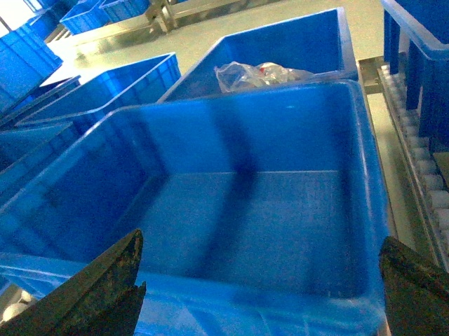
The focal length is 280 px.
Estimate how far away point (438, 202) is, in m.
0.400
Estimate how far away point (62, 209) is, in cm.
43.2
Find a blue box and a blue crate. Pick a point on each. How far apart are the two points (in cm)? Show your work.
Blue box: at (139, 83), depth ≈ 77.4 cm
Blue crate: at (265, 231), depth ≈ 42.6 cm
Offset in the image plane ≈ 45.3 cm
Depth offset = 77.4 − 42.6 = 34.8 cm
Straight-line distance = √(offset in the image plane² + depth offset²) = √(45.3² + 34.8²) = 57.1 cm
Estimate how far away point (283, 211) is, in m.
0.444
